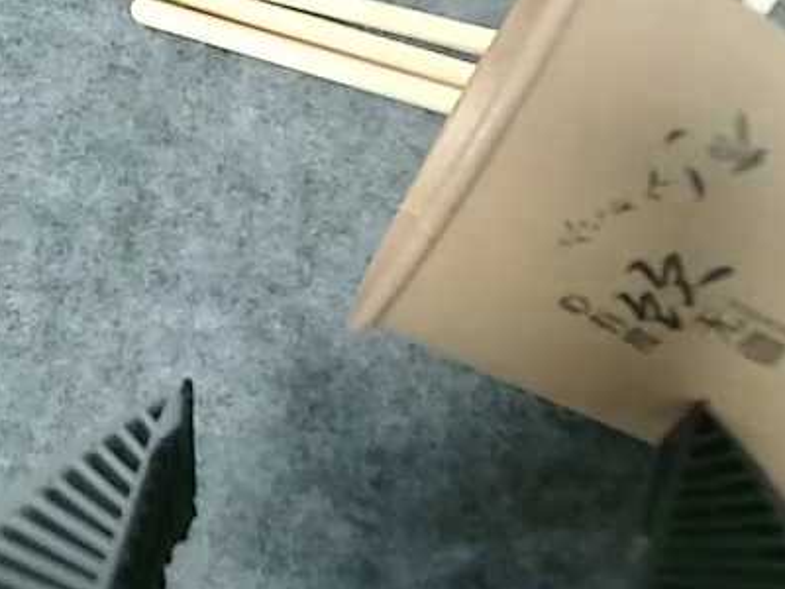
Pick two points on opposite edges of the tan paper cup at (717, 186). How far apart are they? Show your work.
Physical size ≈ 5.1 cm
Endpoints: (622, 429), (780, 28)
Size in the image = √((780 − 622)² + (429 − 28)²) = 431 px
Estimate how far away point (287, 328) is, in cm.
15.9
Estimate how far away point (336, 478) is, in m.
0.151
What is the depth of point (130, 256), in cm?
16.5
